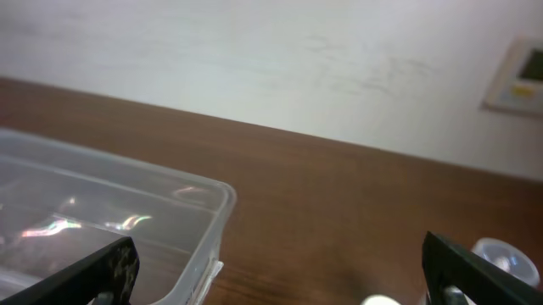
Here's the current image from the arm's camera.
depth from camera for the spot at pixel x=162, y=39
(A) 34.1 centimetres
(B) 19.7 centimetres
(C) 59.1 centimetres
(C) 59.1 centimetres
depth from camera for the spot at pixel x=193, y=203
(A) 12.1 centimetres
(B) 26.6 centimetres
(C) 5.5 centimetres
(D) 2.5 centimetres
(B) 26.6 centimetres
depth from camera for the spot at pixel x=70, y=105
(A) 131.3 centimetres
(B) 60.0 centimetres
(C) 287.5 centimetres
(B) 60.0 centimetres
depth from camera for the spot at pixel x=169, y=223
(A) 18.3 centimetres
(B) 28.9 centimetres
(B) 28.9 centimetres
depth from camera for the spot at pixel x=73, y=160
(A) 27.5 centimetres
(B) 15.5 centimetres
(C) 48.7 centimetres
(A) 27.5 centimetres
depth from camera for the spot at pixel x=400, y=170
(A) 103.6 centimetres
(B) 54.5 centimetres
(B) 54.5 centimetres
